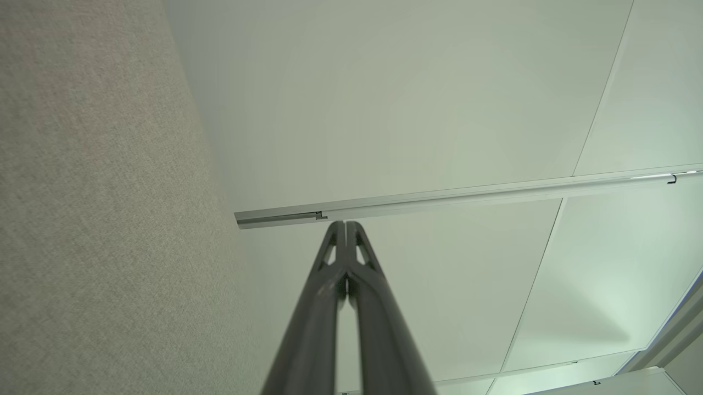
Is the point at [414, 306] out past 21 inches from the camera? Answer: yes
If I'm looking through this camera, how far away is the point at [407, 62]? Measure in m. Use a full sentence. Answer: The estimated depth of the point at [407, 62] from the camera is 0.601 metres.
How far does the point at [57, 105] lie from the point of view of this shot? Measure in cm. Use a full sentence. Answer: The estimated depth of the point at [57, 105] from the camera is 15.2 centimetres.
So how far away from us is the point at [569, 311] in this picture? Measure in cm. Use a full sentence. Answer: The camera sees the point at [569, 311] at a depth of 118.9 centimetres.
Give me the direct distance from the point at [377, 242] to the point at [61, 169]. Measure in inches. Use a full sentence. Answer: A string stretched from the point at [377, 242] to the point at [61, 169] would measure 29.8 inches.
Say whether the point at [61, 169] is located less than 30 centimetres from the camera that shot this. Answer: yes
